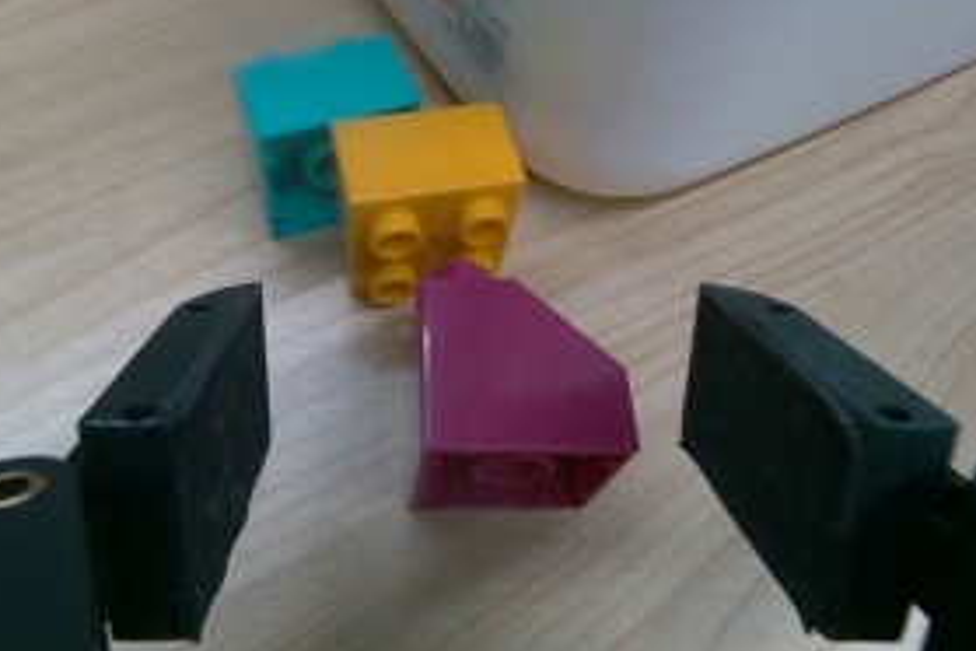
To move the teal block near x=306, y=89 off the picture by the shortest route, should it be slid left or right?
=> left
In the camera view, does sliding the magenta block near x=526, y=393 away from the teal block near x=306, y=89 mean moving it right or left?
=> right
